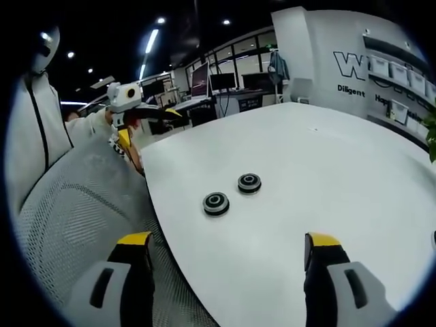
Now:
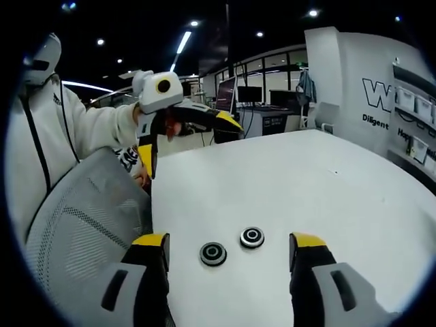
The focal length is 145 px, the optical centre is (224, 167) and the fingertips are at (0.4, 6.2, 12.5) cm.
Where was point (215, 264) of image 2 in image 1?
[218, 211]
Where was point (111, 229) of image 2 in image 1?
[109, 198]
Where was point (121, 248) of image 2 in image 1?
[119, 216]
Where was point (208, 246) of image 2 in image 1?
[210, 196]
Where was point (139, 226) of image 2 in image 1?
[137, 195]
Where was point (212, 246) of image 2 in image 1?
[214, 195]
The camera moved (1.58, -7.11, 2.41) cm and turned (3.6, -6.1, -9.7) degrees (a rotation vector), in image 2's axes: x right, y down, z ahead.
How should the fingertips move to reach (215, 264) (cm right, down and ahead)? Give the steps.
Match in image 1: (218, 211)
Lens distortion: too large to triangulate
Depth by eye ≈ 18.9 cm
Right of the camera ≈ -1.4 cm
Down from the camera ≈ 15.0 cm
From the fingertips = (right, down, depth) - fingertips = (-1.4, 15.0, 18.9) - (0.4, 6.2, 12.5) = (-1.8, 8.8, 6.4) cm
Would the fingertips close on that exact spot? no
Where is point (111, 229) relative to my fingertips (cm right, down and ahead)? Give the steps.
Match in image 1: (109, 198)
Lens distortion: too large to triangulate
Depth by eye ≈ 17.3 cm
Right of the camera ≈ -19.2 cm
Down from the camera ≈ 10.6 cm
From the fingertips = (right, down, depth) - fingertips = (-19.2, 10.6, 17.3) - (0.4, 6.2, 12.5) = (-19.6, 4.4, 4.8) cm
Would the fingertips close on that exact spot? no
